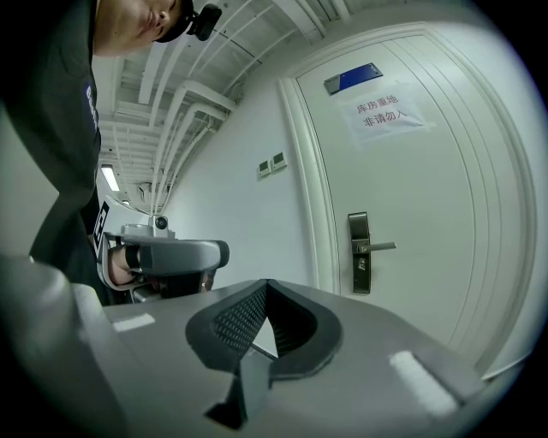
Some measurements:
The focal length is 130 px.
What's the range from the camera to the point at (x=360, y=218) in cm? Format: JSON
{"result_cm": 44.1}
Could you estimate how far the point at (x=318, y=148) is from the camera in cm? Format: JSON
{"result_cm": 54.0}
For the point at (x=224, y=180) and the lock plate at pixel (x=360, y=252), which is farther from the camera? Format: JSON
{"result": "point at (x=224, y=180)"}
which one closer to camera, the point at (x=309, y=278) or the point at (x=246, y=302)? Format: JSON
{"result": "point at (x=246, y=302)"}
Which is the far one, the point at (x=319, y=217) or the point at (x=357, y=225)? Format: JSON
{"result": "point at (x=319, y=217)"}
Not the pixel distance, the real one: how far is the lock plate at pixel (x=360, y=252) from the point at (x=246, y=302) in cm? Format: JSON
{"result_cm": 51.6}
